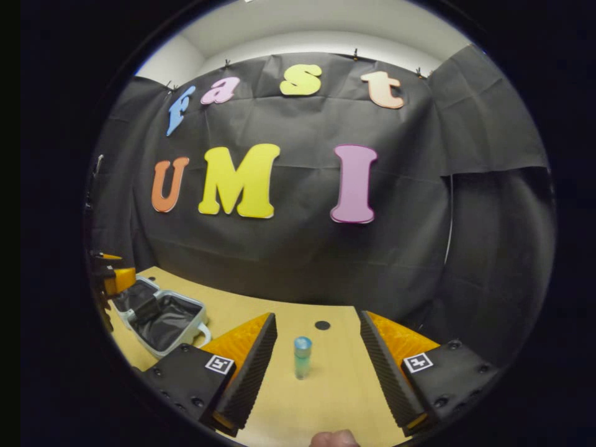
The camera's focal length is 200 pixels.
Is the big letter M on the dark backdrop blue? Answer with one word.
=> No
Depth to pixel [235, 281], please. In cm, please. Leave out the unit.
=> 82.0
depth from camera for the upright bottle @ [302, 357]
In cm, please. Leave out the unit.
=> 32.1
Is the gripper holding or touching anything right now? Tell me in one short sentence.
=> No, the gripper's jaws are open and not holding anything.
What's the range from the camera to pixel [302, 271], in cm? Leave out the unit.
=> 76.9
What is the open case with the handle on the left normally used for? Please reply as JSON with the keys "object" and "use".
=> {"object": "open case", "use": "storing and carrying things"}
